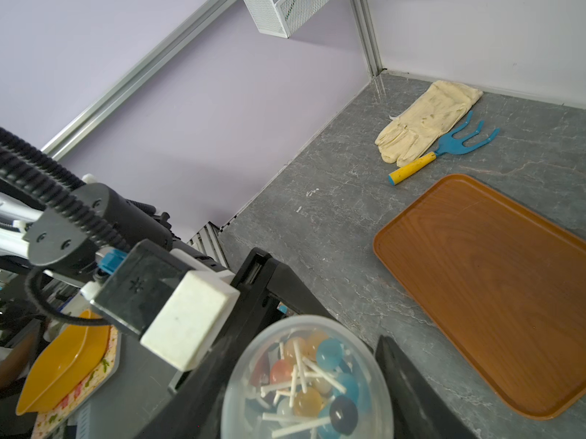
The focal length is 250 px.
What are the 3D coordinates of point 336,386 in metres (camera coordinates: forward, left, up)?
(0.076, -0.013, -0.048)

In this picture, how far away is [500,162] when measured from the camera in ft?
1.425

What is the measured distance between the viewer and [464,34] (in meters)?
0.509

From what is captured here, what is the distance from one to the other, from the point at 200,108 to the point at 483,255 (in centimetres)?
66.3

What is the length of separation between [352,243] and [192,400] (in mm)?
469

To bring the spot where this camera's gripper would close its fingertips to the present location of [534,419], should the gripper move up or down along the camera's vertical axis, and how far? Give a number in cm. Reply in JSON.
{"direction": "down", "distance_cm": 16.8}

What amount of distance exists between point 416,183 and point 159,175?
2.045 ft

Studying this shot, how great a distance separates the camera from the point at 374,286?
444mm

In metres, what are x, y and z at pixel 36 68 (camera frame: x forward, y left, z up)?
(0.472, 0.476, 0.262)

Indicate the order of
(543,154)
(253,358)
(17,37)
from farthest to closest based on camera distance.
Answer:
(17,37) → (543,154) → (253,358)

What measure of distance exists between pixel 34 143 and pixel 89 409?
0.599m

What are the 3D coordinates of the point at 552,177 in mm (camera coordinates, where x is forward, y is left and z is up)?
(381, -425, 63)

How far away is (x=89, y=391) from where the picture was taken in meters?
0.664

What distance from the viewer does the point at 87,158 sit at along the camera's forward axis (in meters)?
0.568

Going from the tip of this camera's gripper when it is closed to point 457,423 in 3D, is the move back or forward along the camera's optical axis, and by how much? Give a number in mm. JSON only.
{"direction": "back", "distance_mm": 39}

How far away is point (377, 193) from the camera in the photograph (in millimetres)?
539

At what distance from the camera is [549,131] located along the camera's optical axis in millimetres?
419

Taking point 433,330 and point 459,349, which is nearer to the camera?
point 459,349

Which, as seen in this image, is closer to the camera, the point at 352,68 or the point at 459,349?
the point at 459,349

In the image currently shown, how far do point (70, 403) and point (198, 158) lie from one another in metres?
0.680

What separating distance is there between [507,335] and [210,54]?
0.743m

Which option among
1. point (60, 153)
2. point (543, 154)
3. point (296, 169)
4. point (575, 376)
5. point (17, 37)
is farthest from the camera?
point (296, 169)

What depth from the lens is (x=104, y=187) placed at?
0.170 meters

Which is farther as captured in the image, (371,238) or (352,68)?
(352,68)

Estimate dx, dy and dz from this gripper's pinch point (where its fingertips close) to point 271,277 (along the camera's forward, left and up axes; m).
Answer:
(0.083, 0.020, 0.010)

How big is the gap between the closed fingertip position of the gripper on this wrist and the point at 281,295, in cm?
7.7

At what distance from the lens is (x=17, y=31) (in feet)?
1.453
